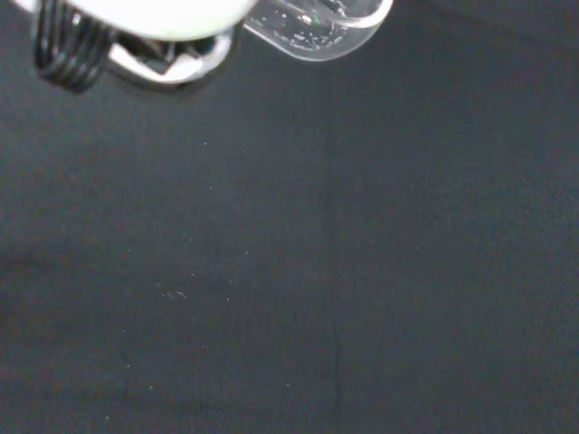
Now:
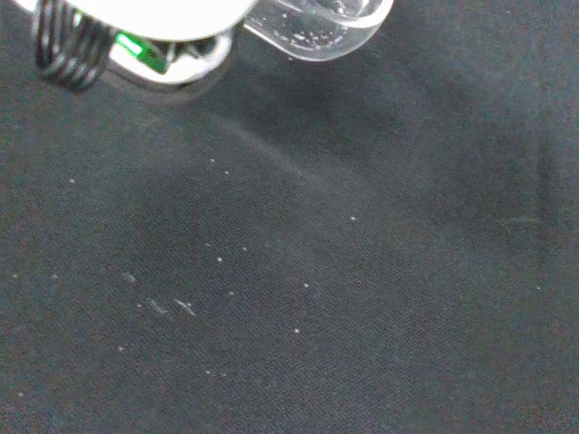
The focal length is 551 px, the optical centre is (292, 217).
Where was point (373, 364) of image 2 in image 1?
[263, 309]
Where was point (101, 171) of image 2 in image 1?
[141, 243]
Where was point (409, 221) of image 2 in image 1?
[274, 250]
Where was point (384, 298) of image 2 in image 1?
[266, 283]
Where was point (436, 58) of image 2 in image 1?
[281, 177]
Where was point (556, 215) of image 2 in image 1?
[342, 240]
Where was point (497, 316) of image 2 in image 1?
[316, 285]
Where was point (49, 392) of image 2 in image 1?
[136, 328]
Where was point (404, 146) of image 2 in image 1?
[270, 218]
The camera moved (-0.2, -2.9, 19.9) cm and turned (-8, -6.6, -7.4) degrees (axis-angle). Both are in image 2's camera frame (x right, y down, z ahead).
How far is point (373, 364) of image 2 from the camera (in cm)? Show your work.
In image 1: (263, 309)
Lens distortion: small
Without the rotation = (263, 309) rotated by (8, 6.6, 7.4) degrees = (320, 231)
Shift in y = 231 - 364 = -133 px
Pixels from centre = 231 - 217 = 14 px
Depth = (focal length * move down - pixels from centre * move ahead) / shift = (551 * (-2.9) - 14 * 19.9) / (-133) = (-1597.9 - 278.6) / (-133) = -1876.5 / (-133) = 14.1 cm
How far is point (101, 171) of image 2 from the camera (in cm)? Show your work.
In image 1: (141, 243)
Lens distortion: small
Without the rotation = (141, 243) rotated by (8, 6.6, 7.4) degrees = (210, 151)
Shift in x = 210 - 101 = 109 px
Pixels from centre = 210 - 292 = -82 px
Depth = (focal length * move right - pixels from centre * move ahead) / shift = (551 * (-0.2) - (-82) * 19.9) / 109 = (-110.2 - (-1631.8)) / 109 = 1521.6 / 109 = 14.0 cm
